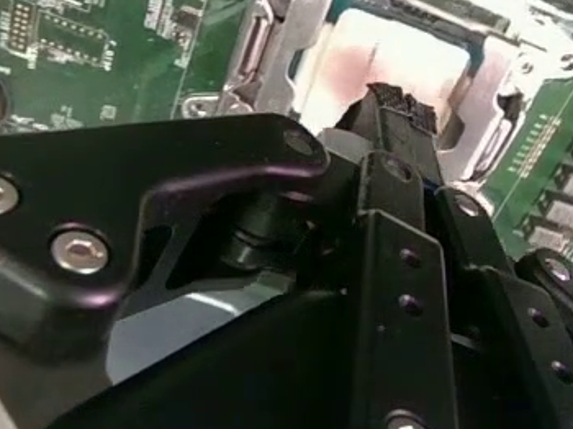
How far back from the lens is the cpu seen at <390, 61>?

17.3 centimetres

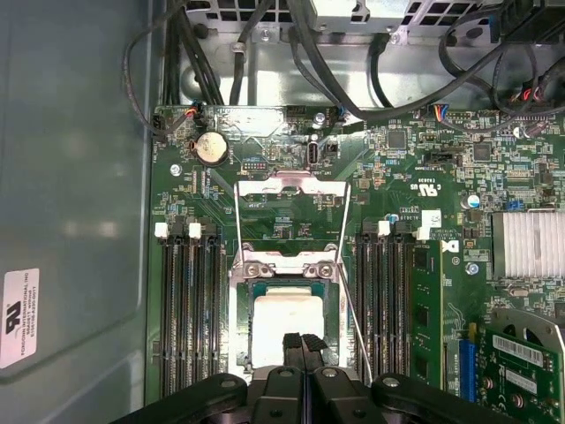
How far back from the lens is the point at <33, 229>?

12.2 centimetres

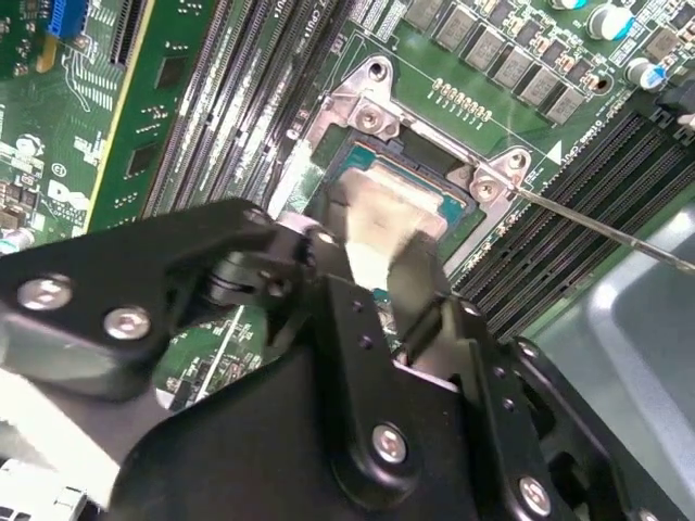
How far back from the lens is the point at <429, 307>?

12.2 centimetres

